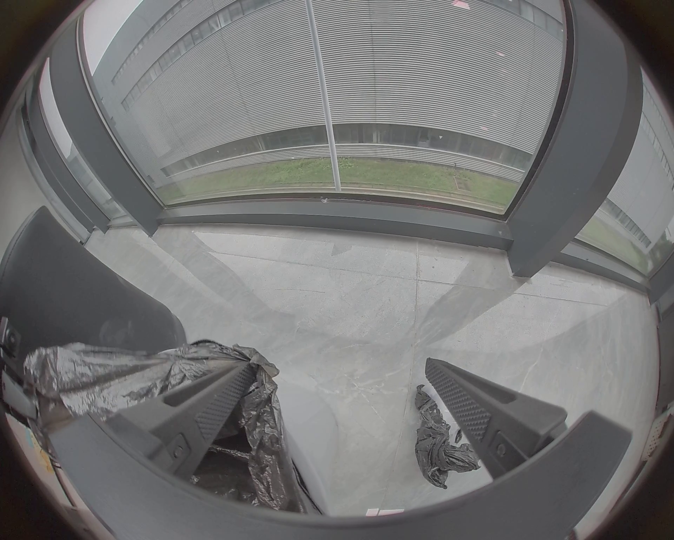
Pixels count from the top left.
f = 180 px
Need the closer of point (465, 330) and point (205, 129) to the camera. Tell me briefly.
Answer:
point (465, 330)
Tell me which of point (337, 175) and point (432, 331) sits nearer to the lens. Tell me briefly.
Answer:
Point (432, 331) is closer.
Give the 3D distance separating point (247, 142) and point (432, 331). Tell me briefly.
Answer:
I get 61.5 centimeters.
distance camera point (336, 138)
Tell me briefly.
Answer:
The camera is 34.6 centimeters from point (336, 138).
